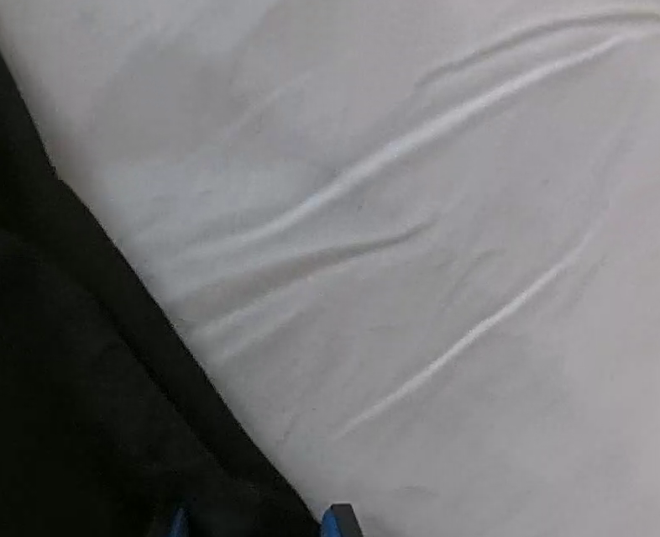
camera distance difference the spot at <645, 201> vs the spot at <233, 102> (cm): 2
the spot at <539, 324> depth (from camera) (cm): 15
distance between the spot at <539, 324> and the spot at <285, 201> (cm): 8
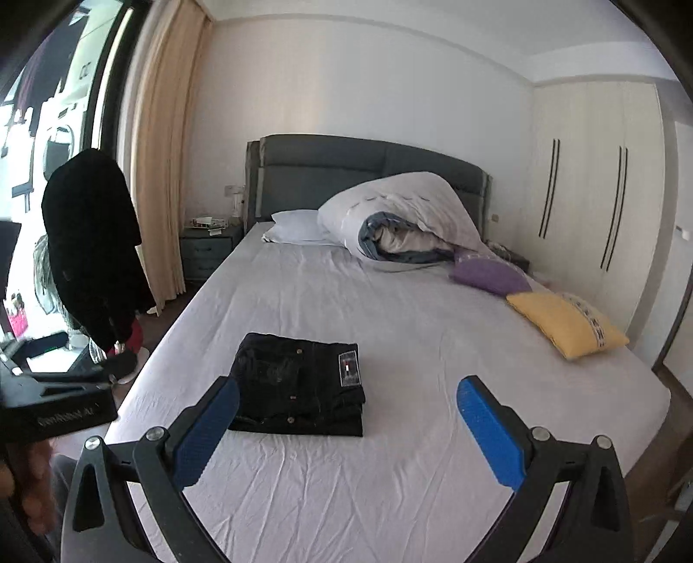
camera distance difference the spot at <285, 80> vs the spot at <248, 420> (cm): 104
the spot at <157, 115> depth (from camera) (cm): 99
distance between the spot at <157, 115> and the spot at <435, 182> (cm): 167
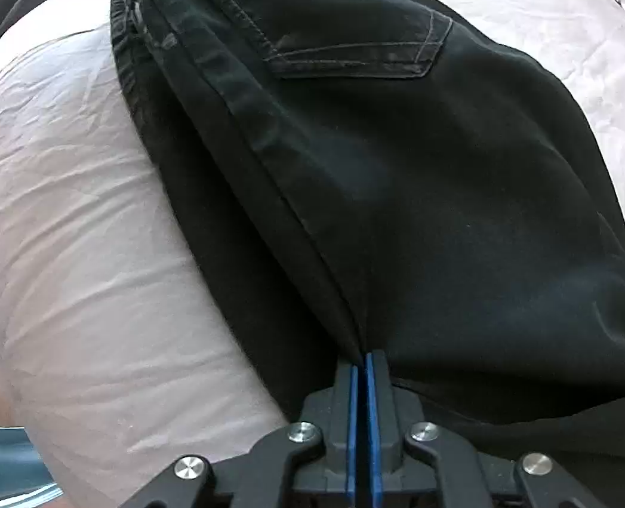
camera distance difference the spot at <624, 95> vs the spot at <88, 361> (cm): 16
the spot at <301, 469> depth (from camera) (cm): 7
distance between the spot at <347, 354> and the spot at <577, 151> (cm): 18
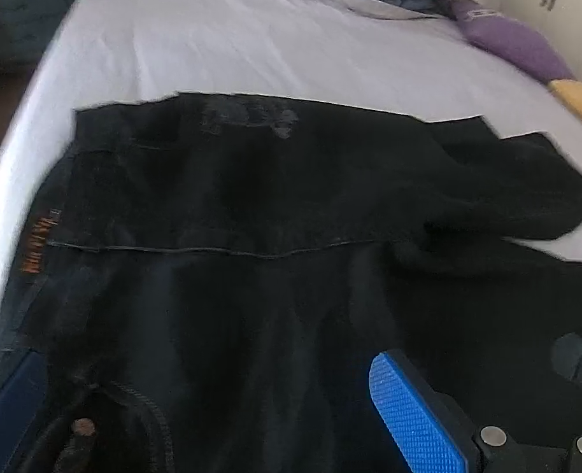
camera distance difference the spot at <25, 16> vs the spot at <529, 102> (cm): 31
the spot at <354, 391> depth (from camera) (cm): 21
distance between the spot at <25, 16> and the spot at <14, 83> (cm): 34
